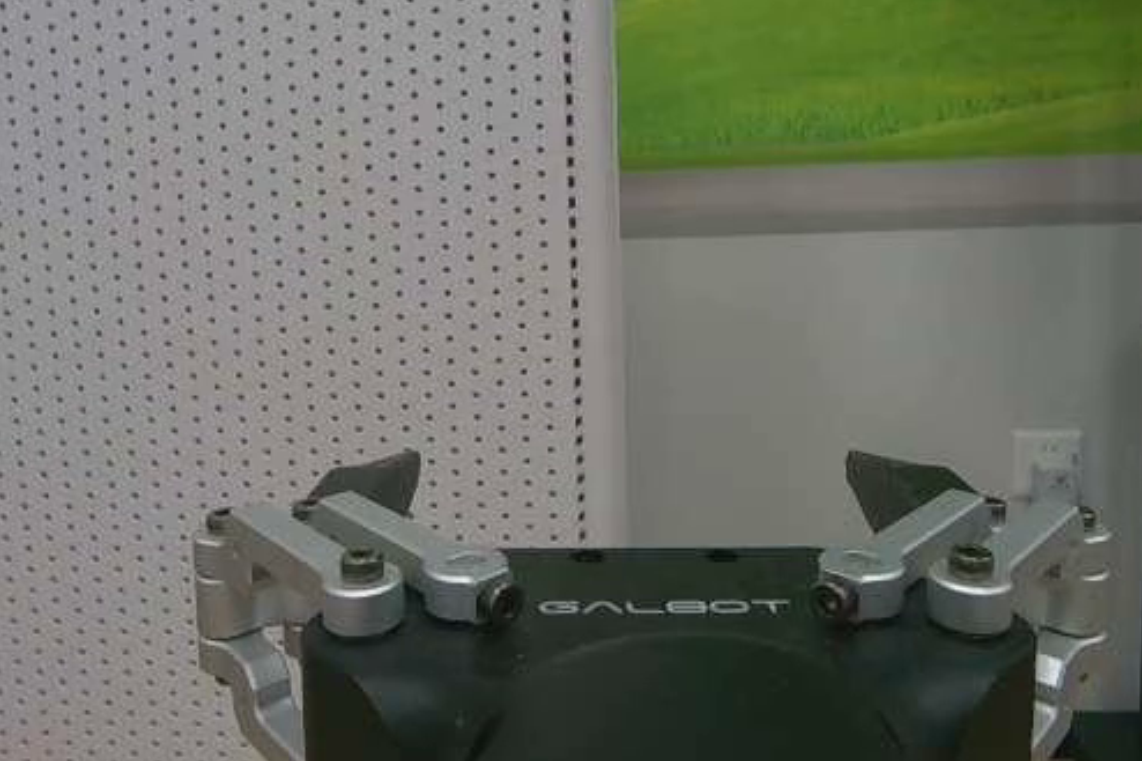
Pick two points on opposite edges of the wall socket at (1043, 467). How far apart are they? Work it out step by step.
Actual size ~ 7.9 cm
Opposite edges: (1013, 467), (1080, 467)
Size in pixels = 1080 - 1013 = 67 px
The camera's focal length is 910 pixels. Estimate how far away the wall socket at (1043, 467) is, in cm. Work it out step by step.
Depth = focal length * actual size / size in pixels = 910 * 7.9 / 67 = 107.3 cm
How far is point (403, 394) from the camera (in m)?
0.643
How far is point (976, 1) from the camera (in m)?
1.080
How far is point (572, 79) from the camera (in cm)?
61.8
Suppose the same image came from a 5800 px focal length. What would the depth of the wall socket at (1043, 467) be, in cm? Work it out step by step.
Depth = focal length * actual size / size in pixels = 5800 * 7.9 / 67 = 683.9 cm
